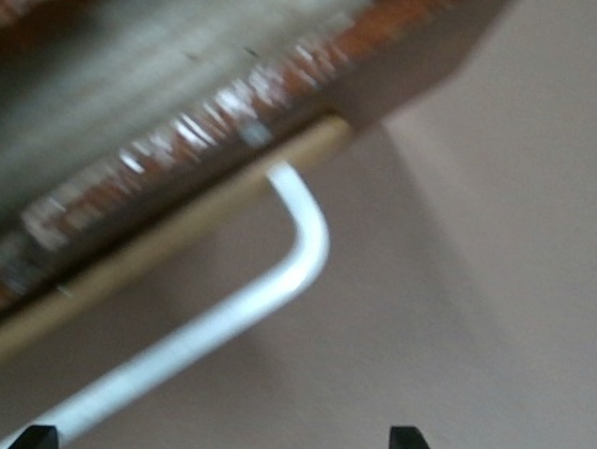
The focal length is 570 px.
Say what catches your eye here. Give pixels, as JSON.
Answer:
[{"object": "handle", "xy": [223, 322]}]

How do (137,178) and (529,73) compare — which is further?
(529,73)

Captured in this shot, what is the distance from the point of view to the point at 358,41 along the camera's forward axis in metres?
0.130

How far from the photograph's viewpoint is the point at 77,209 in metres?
0.119

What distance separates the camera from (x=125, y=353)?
29.4cm

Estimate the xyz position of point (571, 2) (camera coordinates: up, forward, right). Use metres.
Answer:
(0.132, 0.350, 0.162)

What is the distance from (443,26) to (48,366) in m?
0.255

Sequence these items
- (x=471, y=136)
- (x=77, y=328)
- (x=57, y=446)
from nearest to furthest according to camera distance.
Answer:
(x=57, y=446)
(x=77, y=328)
(x=471, y=136)

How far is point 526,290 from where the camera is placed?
0.312 metres

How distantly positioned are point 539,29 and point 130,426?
32.3cm

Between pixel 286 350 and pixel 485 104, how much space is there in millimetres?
180

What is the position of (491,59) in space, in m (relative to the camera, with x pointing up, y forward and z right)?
(0.096, 0.340, 0.112)

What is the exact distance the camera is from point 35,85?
15.7 cm

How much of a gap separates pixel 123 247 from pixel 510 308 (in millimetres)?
230

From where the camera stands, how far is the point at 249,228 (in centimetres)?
31.2

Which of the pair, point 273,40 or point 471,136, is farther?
point 471,136

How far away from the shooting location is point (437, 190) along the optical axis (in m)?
0.322

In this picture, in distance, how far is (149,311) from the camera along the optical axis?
0.982 feet
